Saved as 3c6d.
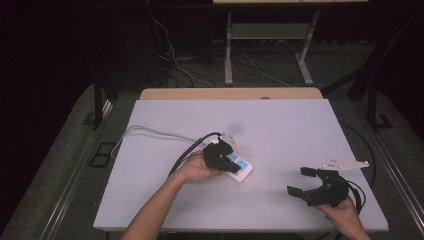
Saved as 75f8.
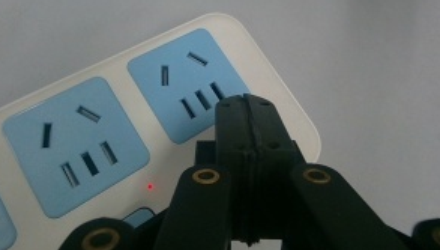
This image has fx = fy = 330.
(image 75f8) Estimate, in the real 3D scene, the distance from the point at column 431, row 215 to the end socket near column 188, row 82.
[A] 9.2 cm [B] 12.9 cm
[B]
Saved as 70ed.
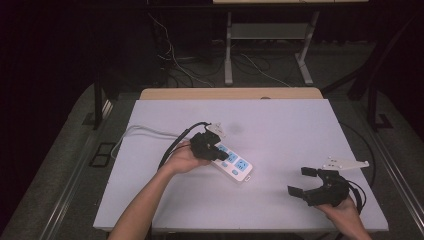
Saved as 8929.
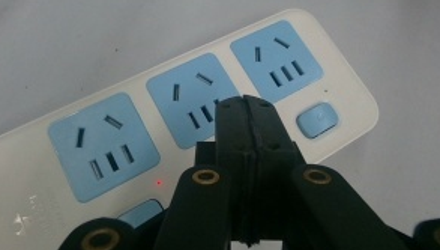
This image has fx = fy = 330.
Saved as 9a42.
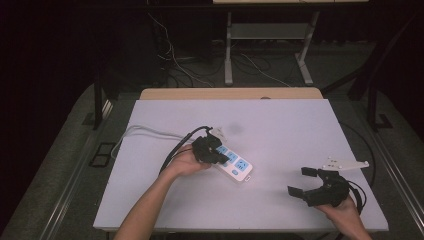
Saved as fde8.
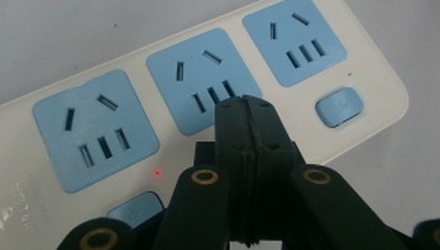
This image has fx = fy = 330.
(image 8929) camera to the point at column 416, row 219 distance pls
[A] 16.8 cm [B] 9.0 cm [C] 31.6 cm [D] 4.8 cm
[A]
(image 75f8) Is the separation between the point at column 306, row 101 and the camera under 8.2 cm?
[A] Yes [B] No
[B]
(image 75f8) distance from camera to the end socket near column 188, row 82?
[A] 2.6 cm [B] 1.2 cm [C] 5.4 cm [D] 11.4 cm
[D]
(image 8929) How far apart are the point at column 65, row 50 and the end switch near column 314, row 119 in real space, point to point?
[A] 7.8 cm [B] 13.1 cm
[B]
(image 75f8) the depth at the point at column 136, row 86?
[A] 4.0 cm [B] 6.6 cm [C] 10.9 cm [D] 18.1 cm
[C]
